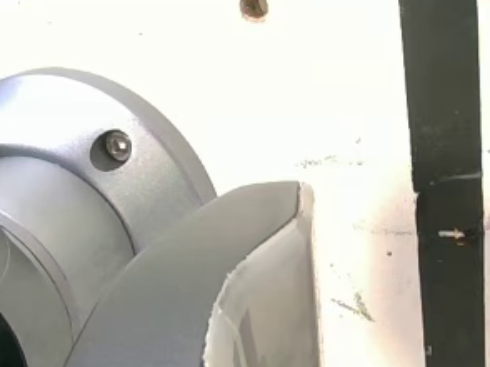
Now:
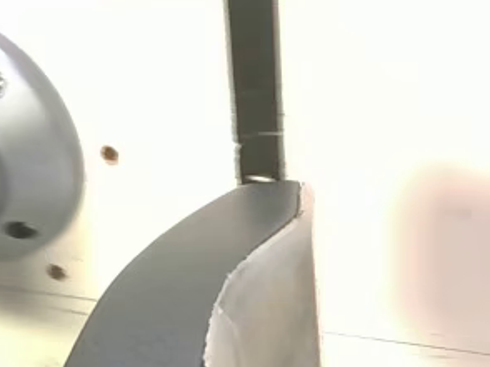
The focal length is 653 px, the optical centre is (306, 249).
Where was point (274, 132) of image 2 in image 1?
[468, 174]
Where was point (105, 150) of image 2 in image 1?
hidden
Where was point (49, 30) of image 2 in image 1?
[180, 78]
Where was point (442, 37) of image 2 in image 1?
out of view
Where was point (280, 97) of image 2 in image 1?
[477, 130]
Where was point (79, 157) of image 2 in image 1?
hidden
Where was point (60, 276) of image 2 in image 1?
hidden
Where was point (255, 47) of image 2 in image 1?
[444, 70]
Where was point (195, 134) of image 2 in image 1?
[364, 185]
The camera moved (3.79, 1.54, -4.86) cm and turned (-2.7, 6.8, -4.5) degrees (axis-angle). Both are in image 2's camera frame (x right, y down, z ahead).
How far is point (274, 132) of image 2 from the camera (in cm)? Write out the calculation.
Same point in image 1: (468, 174)
Lens distortion: small
With the camera's turn undone = (468, 174) rotated by (2.7, -6.8, 4.5) degrees = (395, 154)
Shift in x = 395 - 274 = 121 px
Pixels from centre = 395 - 306 = 89 px
Depth = (focal length * move right - pixels from centre * move ahead) / shift = (653 * 3.79 - 89 * (-4.86)) / 121 = (2474.87 - (-432.54)) / 121 = 2907.41 / 121 = 24.0 cm
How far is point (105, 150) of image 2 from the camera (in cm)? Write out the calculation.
Same point in image 1: hidden, so can't triangulate
Depth by eye: about 25.9 cm
